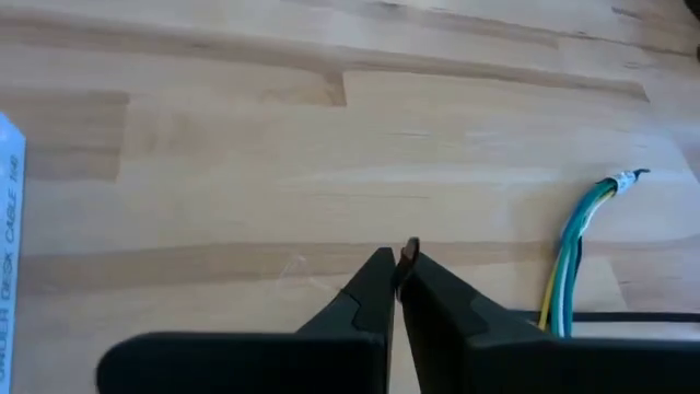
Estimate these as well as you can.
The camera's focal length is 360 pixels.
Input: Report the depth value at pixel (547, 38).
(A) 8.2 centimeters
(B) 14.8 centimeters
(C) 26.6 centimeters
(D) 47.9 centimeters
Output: (C) 26.6 centimeters
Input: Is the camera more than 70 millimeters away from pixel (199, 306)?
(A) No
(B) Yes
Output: (B) Yes
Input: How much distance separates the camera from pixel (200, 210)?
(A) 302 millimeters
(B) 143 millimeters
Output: (B) 143 millimeters
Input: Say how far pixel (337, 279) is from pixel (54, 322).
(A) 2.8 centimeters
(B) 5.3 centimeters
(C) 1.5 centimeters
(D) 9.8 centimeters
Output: (D) 9.8 centimeters
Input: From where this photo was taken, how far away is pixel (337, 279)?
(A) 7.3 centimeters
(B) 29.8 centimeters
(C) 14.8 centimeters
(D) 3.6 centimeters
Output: (C) 14.8 centimeters
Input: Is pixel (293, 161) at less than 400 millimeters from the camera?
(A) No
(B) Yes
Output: (B) Yes
